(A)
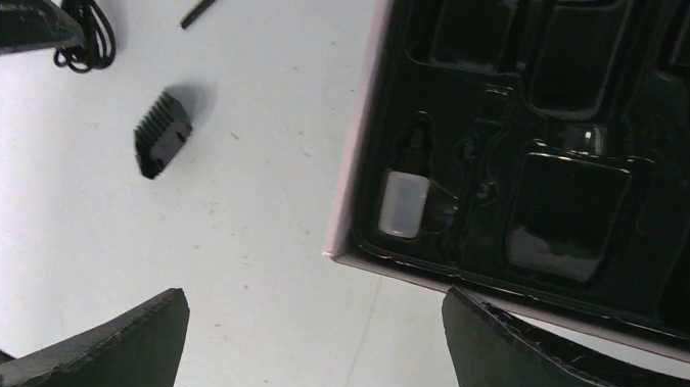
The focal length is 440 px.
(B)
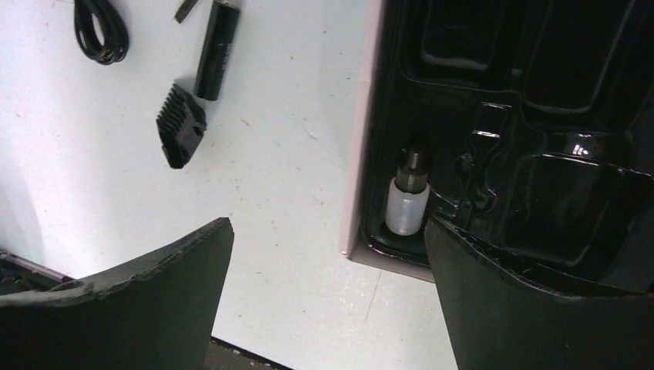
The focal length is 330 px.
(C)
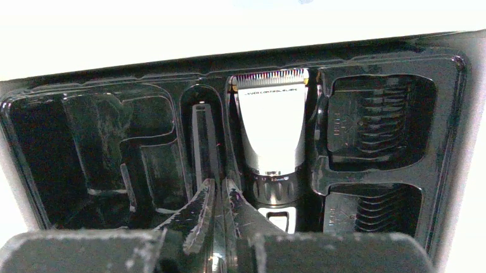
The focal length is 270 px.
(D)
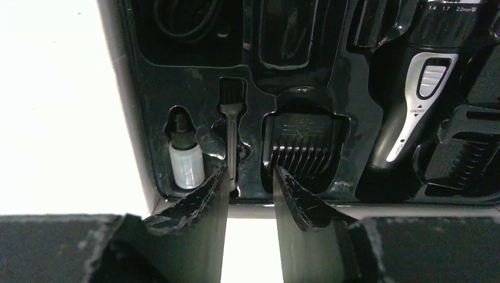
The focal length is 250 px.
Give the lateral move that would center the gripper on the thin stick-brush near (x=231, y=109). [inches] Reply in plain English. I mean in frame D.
Something like 0.4 inches to the left.
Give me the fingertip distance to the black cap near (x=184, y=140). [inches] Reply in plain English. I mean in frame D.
The fingertips are 1.8 inches from the black cap near (x=184, y=140).
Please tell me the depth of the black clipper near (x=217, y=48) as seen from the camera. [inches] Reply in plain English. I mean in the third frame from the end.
It's 8.8 inches away.
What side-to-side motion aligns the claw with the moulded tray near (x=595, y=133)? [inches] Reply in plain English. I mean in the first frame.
It's 4.9 inches to the right.
